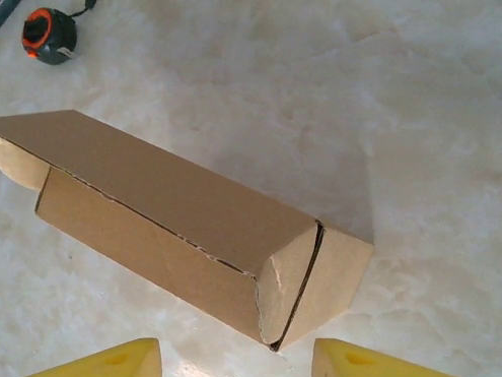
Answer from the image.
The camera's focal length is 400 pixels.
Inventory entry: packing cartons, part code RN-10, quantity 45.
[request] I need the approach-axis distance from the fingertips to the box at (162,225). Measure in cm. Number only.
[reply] 4.1
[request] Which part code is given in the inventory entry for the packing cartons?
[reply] RN-10
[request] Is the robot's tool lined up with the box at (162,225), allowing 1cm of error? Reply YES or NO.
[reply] NO
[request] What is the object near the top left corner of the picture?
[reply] A black and orange tape measure
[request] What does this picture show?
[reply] A brown cardboard box lies on a pale marbled surface, with a black and orange object in a top corner and two yellow gripper fingers at the bottom edge.
